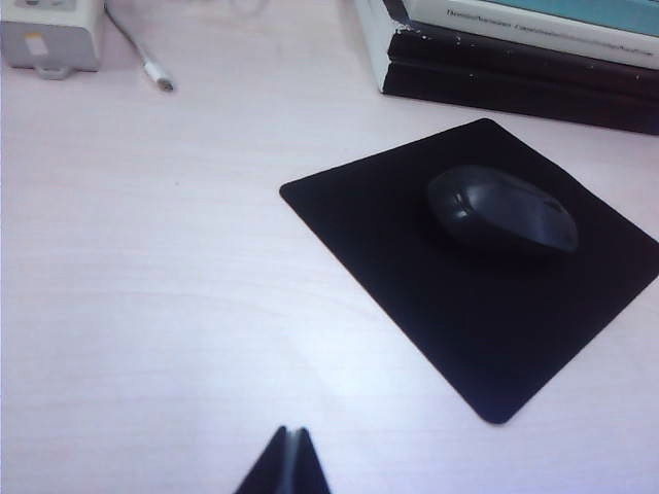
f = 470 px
The forward offset of the black mouse from the gripper's fingertips along the gripper's axis is 17.8 cm.
The arm's lateral step to align the jaws with the black mouse is 9.5 cm right.
